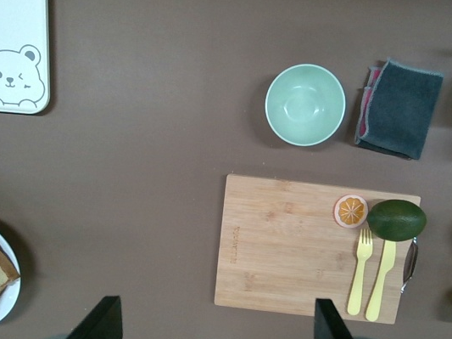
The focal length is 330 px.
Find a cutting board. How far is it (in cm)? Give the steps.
Pixel: (287, 257)
Opposite edges: (309, 315), (323, 185)
Span in the image = sqrt((323 - 309)**2 + (315 - 185)**2) = 131 px
Actual span ~ 23.6 cm
Distance = focal length * actual span / span in the image = 330 * 23.6 / 131 = 59.5 cm
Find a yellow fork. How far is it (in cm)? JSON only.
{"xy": [364, 252], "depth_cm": 55.6}
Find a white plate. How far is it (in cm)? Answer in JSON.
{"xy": [2, 304], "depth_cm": 58.6}
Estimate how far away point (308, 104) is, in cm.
52.7
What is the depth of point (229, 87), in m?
0.542
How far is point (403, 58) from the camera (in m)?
0.526
